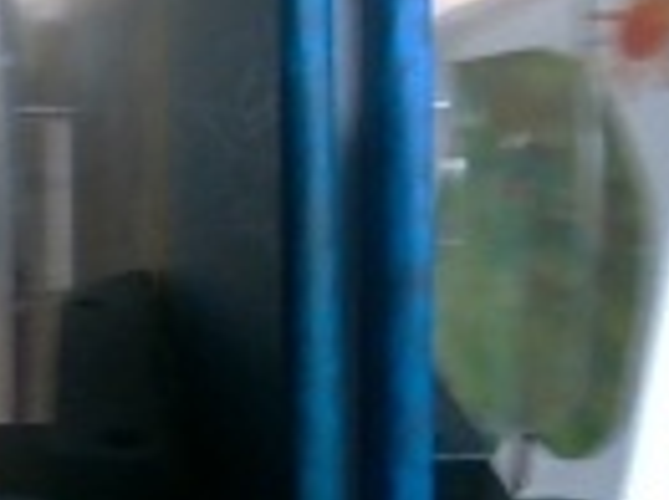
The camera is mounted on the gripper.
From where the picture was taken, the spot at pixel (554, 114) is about 33.1 centimeters away.
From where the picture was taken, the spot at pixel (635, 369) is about 29.6 centimeters away.
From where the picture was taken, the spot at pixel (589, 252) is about 31.2 centimeters away.
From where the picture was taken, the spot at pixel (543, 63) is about 34.5 centimeters away.
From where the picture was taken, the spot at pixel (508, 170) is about 33.8 centimeters away.
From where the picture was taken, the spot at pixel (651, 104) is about 31.8 centimeters away.
